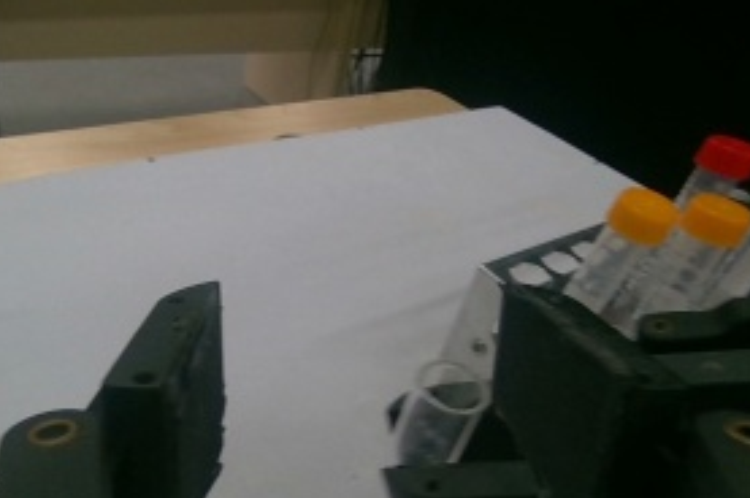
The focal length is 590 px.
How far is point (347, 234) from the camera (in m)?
0.393
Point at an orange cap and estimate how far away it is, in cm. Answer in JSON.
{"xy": [645, 215], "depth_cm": 19.8}
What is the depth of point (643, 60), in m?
0.965
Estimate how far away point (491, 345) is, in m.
0.262
